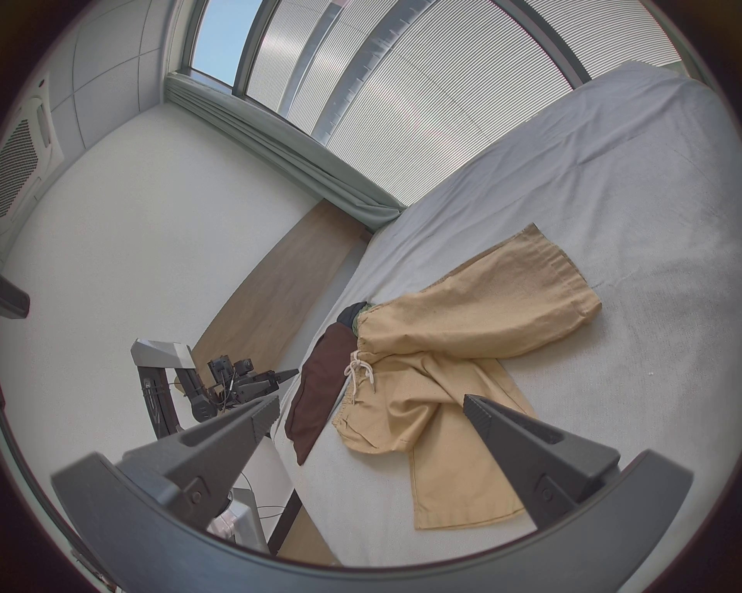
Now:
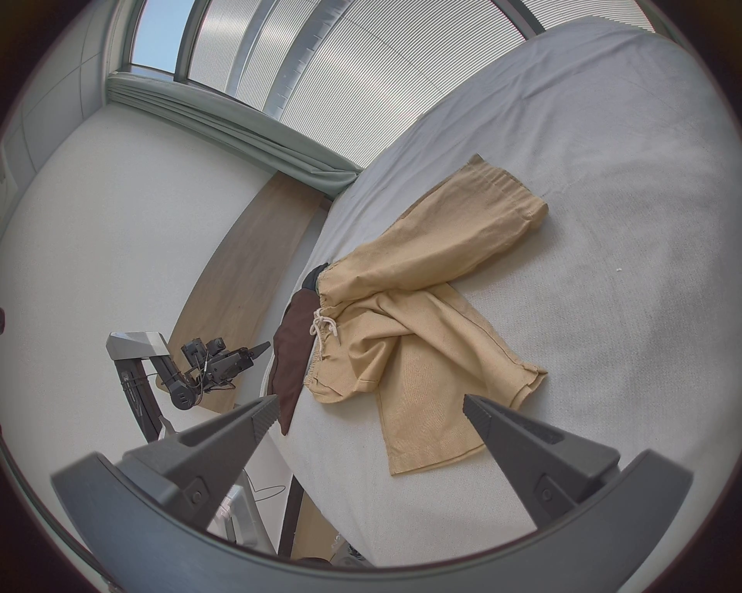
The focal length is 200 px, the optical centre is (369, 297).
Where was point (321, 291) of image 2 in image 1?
[362, 335]
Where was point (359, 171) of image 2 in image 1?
[403, 209]
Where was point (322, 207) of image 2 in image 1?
[362, 238]
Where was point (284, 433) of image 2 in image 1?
[300, 463]
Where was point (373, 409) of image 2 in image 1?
[404, 465]
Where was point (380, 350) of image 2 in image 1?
[421, 413]
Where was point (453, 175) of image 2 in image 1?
[507, 242]
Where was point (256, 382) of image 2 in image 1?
hidden
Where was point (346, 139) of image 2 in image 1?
[393, 176]
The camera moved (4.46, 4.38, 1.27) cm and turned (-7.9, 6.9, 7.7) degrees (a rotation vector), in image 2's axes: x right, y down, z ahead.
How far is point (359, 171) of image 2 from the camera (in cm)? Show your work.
Same point in image 1: (403, 209)
Lens distortion: too large to triangulate
Estimated depth ~ 118.6 cm
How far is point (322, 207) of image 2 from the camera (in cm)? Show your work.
Same point in image 1: (362, 238)
Lens distortion: small
With the camera's turn undone = (362, 238) rotated by (7.9, -6.9, -7.7) degrees = (326, 209)
Disparity in x = 326 - 322 = 4 px, too small to triangulate
Estimated depth ~ 135.2 cm
